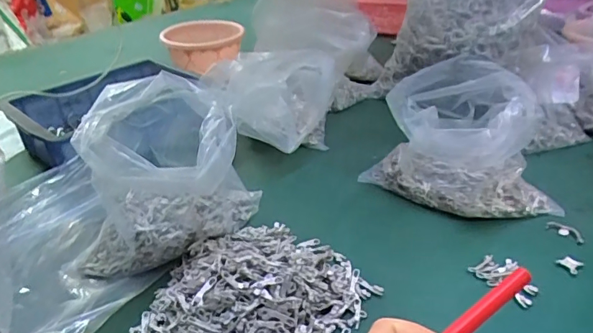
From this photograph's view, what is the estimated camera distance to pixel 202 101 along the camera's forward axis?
467mm

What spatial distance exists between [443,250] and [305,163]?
216 millimetres

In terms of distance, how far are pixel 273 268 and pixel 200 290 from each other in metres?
0.06

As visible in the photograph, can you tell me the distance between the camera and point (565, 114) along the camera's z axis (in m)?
0.59

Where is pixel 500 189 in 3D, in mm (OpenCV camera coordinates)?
(211, 24, 483)

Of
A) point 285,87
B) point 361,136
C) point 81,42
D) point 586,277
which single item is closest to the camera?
point 586,277

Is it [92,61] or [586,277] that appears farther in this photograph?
[92,61]

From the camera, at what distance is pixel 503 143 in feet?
1.39

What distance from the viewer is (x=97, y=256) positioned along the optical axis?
1.498ft

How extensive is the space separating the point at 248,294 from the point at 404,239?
0.573 ft

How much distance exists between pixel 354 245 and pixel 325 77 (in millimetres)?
236

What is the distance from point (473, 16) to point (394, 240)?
1.025 feet

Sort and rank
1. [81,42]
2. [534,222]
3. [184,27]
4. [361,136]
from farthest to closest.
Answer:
[81,42] → [184,27] → [361,136] → [534,222]

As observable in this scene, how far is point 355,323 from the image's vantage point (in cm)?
38.4

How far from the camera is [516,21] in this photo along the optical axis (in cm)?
56.6

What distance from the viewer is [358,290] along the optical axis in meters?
0.41

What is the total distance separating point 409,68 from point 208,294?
0.43 meters

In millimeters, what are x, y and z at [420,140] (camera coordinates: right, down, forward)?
(123, -26, 463)

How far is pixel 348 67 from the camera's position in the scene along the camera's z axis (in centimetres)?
74.5

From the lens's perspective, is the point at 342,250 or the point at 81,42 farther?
the point at 81,42

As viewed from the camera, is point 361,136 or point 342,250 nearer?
point 342,250

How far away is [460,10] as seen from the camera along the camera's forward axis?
598 mm

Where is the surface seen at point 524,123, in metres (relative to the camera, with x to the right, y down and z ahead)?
(0.214, -0.040, 0.437)
